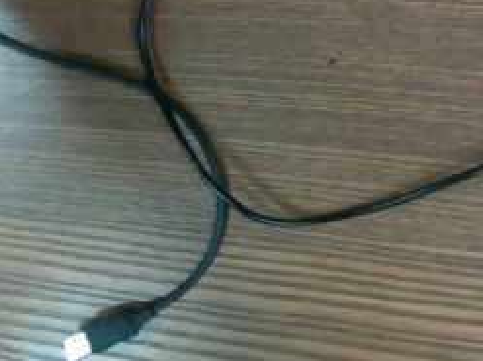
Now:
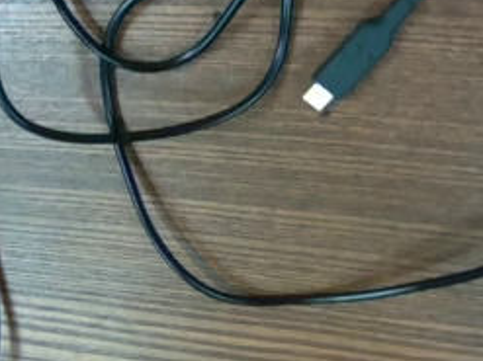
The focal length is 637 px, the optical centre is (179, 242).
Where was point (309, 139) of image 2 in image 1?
[319, 83]
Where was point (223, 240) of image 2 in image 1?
[245, 173]
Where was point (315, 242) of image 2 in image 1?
[323, 174]
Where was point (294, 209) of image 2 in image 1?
[305, 145]
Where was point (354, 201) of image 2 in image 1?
[356, 137]
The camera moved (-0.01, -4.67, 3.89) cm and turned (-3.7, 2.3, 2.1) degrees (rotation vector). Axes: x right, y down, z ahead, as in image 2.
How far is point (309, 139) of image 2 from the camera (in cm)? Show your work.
In image 1: (319, 83)
Lens distortion: small
With the camera's turn undone = (319, 83) rotated by (3.7, -2.3, -2.1) degrees = (288, 35)
Parallax in y = 35 - 139 = -104 px
Pixels from centre = 35 - 242 = -207 px
Depth = (focal length × move down - pixels from centre × move ahead) / parallax = (637 × (-4.67) - (-207) × 3.89) / (-104) = (-2974.79 - (-805.23)) / (-104) = -2169.56 / (-104) = 20.9 cm
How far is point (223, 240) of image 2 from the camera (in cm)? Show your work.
In image 1: (245, 173)
Lens distortion: small
With the camera's turn undone = (245, 173) rotated by (3.7, -2.3, -2.1) degrees = (216, 129)
Parallax in y = 129 - 240 = -111 px
Pixels from centre = 129 - 242 = -113 px
Depth = (focal length × move down - pixels from centre × move ahead) / parallax = (637 × (-4.67) - (-113) × 3.89) / (-111) = (-2974.79 - (-439.57)) / (-111) = -2535.22 / (-111) = 22.8 cm
